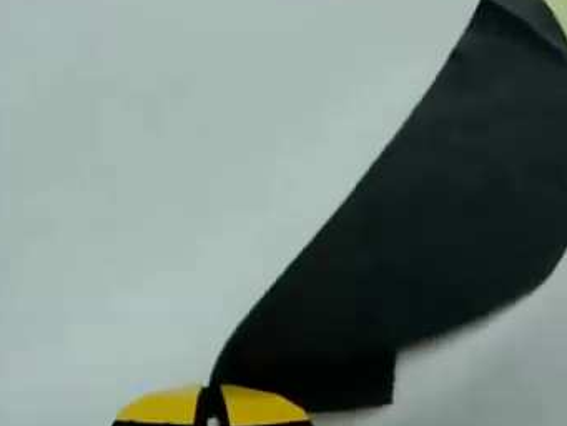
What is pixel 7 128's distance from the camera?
253 millimetres

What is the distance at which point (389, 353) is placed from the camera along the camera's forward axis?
0.145m

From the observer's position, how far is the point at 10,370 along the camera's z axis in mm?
166

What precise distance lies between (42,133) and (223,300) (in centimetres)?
21.2

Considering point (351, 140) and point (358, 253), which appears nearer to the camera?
point (358, 253)

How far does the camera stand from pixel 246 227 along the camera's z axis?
0.589ft

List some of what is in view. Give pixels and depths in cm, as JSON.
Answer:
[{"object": "dark sleeve", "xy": [446, 213], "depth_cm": 16.4}, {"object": "counter", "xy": [78, 145], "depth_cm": 22.2}]

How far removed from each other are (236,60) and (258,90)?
34 millimetres

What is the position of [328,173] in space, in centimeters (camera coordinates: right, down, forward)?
(2.4, -2.0, 18.4)

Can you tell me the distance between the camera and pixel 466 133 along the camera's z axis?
181 millimetres

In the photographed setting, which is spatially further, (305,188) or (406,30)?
(406,30)

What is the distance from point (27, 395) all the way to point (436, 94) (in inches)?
12.52

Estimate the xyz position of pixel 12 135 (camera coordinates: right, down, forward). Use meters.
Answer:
(-0.241, -0.077, 0.247)

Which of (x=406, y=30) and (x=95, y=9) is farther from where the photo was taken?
(x=95, y=9)

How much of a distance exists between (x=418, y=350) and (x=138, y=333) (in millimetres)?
140

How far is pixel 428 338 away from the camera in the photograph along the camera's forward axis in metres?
0.147

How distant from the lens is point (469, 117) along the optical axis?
0.605 ft

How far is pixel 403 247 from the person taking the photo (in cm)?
16.4
